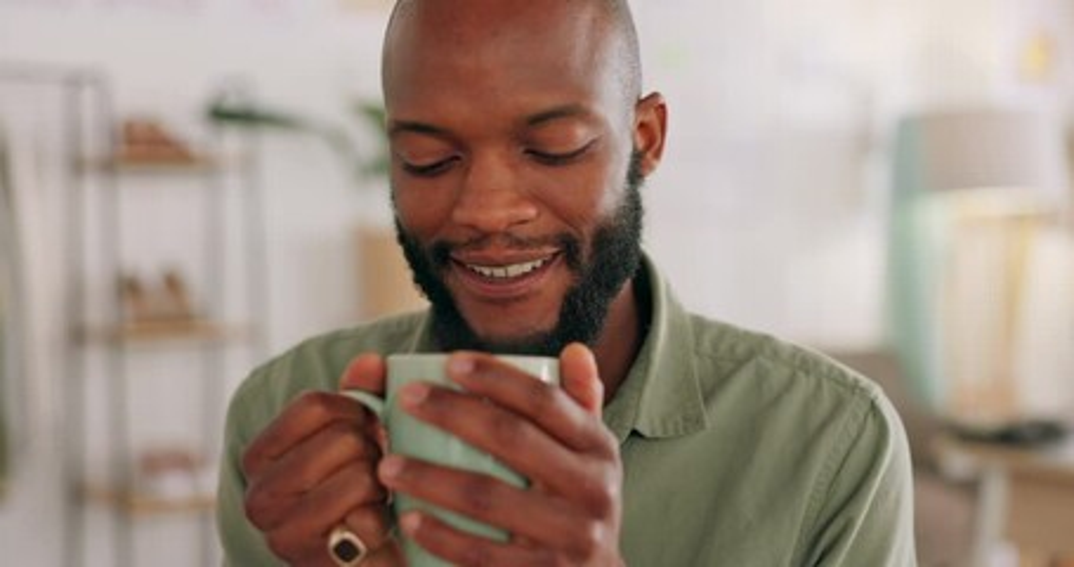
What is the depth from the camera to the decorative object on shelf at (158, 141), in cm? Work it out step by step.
Opposite edges: (120, 154), (196, 157)
Actual size across the line of sight ≈ 17.0 cm
Apparent size = √((196 − 120)² + (157 − 154)²) = 76 px
Focal length ≈ 1390 px
Distance = focal length × actual size ÷ apparent size = 1390 × 17.0 ÷ 76 = 310.9 cm
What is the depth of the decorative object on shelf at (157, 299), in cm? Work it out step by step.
Opposite edges: (122, 296), (189, 296)
Actual size across the line of sight ≈ 15.6 cm
Apparent size = 189 − 122 = 67 px
Distance = focal length × actual size ÷ apparent size = 1390 × 15.6 ÷ 67 = 323.6 cm
